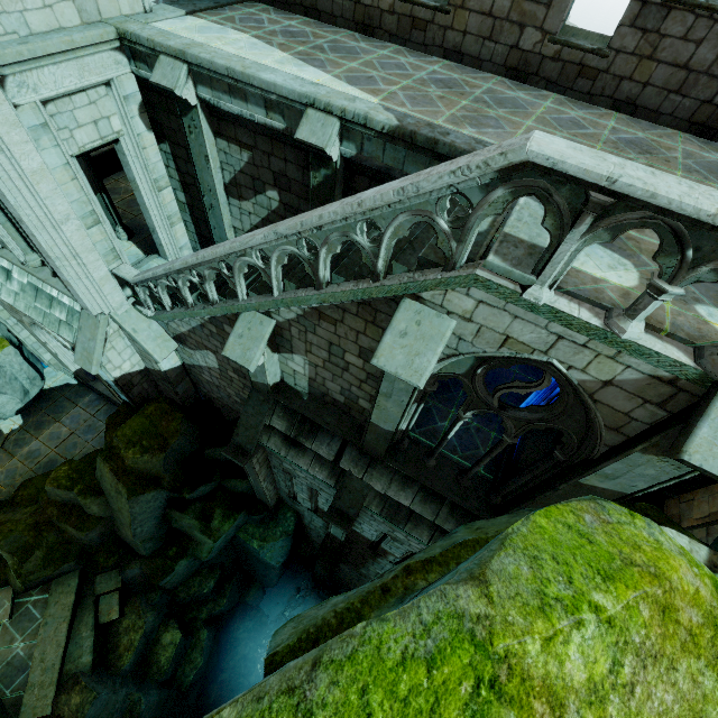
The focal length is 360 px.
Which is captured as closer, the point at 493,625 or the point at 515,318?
the point at 493,625

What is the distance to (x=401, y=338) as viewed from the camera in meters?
4.65

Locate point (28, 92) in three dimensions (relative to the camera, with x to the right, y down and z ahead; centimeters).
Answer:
(-572, -461, 621)

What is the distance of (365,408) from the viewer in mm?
7805

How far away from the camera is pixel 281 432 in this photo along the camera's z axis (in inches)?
355

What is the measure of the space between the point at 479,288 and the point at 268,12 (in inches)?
367

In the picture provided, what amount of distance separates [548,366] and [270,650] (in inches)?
172

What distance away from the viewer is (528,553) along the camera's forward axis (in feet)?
9.51

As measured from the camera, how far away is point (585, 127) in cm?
647

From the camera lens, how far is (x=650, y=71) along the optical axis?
21.4ft

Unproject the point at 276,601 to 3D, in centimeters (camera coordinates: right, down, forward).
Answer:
(-427, 1259, 1861)

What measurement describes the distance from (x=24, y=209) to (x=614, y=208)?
31.8 feet

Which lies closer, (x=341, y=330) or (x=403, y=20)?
(x=341, y=330)

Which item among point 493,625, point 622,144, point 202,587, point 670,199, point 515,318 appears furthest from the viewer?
point 202,587

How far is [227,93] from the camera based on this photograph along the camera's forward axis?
22.1ft

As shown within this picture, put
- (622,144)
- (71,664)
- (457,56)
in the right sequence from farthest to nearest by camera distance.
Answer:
(71,664) → (457,56) → (622,144)

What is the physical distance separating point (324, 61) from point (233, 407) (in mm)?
10121

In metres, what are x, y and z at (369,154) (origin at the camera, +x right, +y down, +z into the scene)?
(0.18, -3.52, 6.18)

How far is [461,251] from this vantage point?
12.9 ft

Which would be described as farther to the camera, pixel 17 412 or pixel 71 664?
pixel 17 412

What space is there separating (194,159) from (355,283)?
6041 mm

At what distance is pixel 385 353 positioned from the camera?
15.4ft

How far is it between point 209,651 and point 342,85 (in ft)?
62.5
